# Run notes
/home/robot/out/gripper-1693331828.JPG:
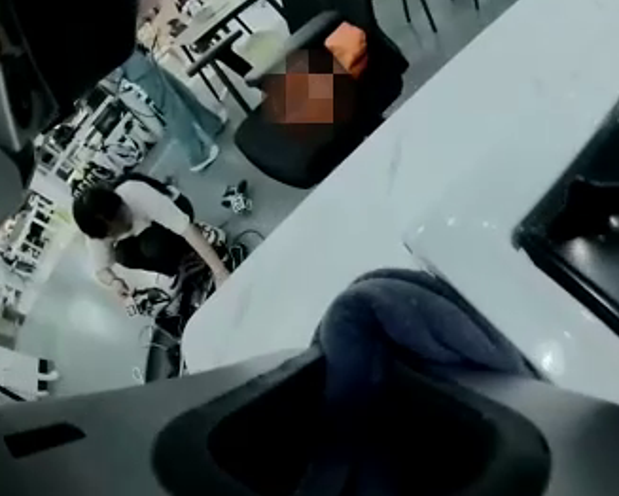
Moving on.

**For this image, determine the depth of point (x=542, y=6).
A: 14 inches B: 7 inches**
B

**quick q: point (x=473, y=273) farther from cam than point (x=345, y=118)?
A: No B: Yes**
A

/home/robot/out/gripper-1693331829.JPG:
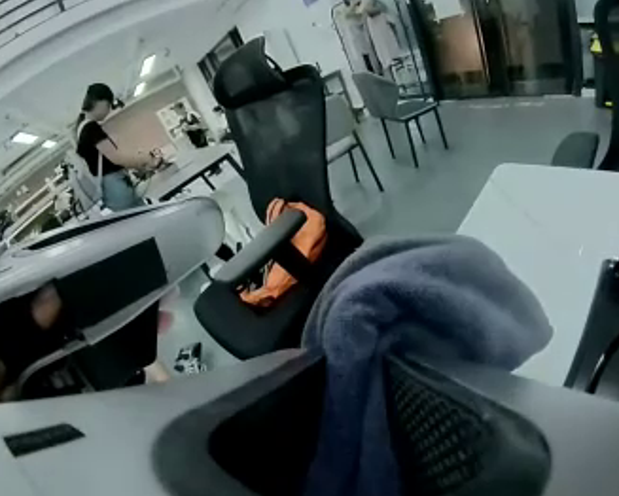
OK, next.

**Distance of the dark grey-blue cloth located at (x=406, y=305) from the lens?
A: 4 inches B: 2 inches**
A

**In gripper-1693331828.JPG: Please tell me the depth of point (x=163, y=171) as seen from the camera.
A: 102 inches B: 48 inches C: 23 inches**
A

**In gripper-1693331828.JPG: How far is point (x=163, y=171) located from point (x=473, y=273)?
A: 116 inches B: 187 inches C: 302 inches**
A

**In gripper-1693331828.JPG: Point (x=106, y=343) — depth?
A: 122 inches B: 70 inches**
B

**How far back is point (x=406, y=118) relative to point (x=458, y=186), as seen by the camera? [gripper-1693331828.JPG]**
2 inches

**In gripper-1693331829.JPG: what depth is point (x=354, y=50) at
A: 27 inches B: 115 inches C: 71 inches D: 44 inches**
B

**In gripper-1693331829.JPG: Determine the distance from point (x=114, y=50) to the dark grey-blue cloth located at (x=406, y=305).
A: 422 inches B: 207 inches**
B

